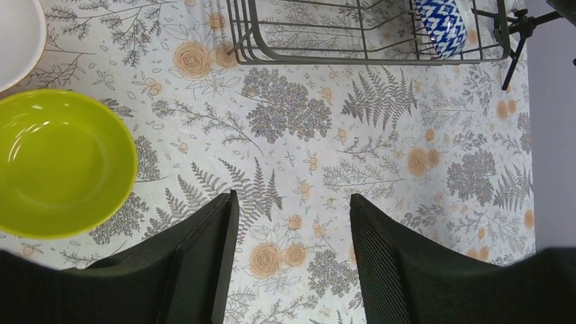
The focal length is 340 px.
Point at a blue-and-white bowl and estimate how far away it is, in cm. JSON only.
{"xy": [439, 11], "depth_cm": 43.4}
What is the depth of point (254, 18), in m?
0.283
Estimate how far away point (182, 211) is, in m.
0.354
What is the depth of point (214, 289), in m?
0.108
